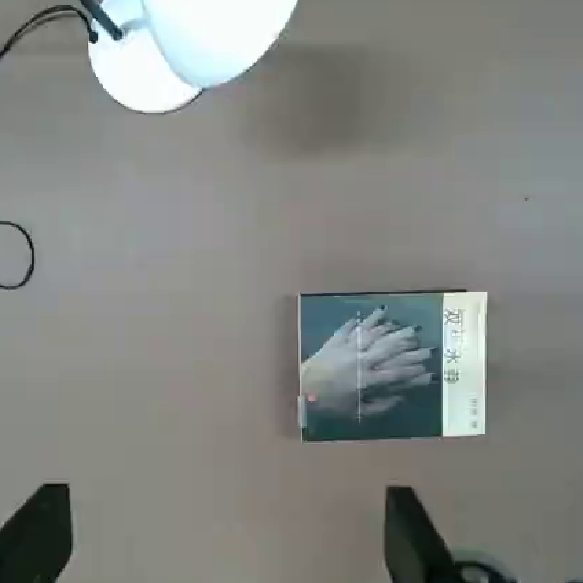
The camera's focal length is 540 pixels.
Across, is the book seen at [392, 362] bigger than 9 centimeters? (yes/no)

yes

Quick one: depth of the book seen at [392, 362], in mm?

594 millimeters

